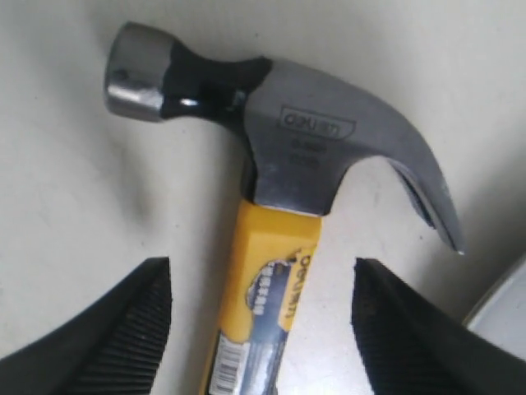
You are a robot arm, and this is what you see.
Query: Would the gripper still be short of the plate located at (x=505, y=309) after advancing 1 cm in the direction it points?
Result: Yes
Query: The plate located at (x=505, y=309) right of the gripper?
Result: Yes
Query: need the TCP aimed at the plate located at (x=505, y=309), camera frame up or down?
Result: down
